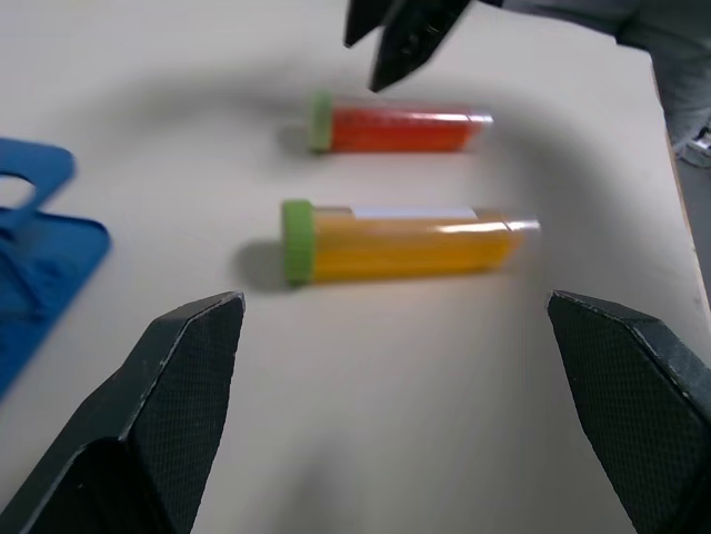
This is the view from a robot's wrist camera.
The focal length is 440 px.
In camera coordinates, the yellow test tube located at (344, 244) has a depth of 18 cm.
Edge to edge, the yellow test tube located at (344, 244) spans 3 cm.
